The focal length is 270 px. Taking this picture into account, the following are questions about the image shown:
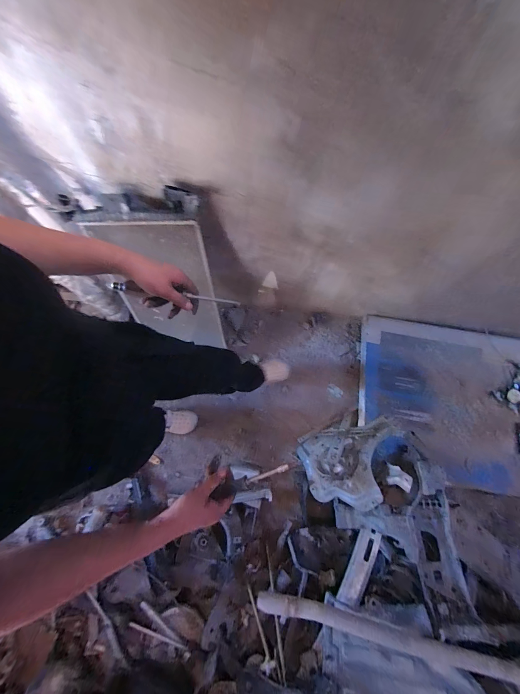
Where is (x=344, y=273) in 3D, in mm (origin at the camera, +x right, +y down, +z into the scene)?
(348, -303, 1119)

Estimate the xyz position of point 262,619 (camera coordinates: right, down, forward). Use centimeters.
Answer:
(0.8, 102.6, 102.6)

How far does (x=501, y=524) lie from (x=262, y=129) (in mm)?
1770

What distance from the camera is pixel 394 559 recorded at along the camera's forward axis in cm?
112.6

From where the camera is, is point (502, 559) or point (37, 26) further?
point (502, 559)

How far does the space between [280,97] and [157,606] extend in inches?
63.63

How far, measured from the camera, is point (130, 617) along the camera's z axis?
100.8 cm

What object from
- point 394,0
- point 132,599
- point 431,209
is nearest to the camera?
point 394,0

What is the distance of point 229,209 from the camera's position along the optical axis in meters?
0.842

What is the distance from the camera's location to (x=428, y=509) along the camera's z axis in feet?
3.500

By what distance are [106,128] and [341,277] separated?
89.6 centimetres

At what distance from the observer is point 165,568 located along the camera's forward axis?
1095 millimetres

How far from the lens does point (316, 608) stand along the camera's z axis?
860 mm

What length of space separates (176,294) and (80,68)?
0.490 metres

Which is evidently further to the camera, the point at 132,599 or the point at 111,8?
the point at 132,599

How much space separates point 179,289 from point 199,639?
1270mm

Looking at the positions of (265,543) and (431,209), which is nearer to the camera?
(431,209)

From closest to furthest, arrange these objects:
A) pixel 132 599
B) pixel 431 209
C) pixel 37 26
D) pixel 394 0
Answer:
1. pixel 394 0
2. pixel 37 26
3. pixel 431 209
4. pixel 132 599

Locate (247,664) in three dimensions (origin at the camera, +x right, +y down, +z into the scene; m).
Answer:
(-0.043, 1.078, 0.924)

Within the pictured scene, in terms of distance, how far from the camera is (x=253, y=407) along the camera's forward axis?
4.549 ft

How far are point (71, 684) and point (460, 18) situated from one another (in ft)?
6.671

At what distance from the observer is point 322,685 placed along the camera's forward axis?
85.0cm

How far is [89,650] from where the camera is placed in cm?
103.3
